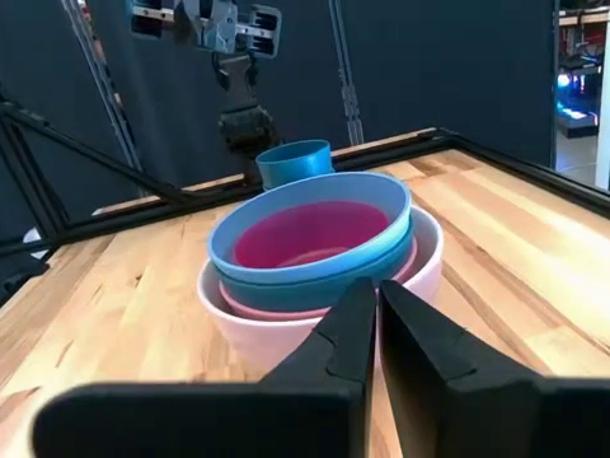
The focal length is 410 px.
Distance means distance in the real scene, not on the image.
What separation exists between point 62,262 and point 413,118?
1526 mm

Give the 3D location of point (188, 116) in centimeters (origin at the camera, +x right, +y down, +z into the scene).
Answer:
(-49.2, -48.1, 179.8)

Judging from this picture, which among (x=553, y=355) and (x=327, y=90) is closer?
(x=553, y=355)

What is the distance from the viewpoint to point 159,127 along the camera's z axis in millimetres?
1814

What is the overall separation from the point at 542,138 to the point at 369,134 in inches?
33.81

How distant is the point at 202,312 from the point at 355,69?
59.73 inches

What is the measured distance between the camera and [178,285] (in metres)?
0.517

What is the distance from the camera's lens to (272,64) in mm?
1707

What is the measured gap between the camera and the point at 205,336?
0.404 metres

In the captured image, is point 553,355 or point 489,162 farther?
point 489,162

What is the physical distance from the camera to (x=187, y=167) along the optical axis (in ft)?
6.184

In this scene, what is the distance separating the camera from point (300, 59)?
1706mm

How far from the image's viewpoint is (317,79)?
1.741 m

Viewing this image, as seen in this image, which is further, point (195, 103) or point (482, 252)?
point (195, 103)

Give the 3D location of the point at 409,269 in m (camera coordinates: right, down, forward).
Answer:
(0.069, 0.026, 0.266)

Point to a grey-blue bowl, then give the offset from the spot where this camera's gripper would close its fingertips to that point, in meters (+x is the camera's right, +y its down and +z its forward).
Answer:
(311, 235), offset (-0.012, -0.013, 0.260)

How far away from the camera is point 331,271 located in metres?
0.239
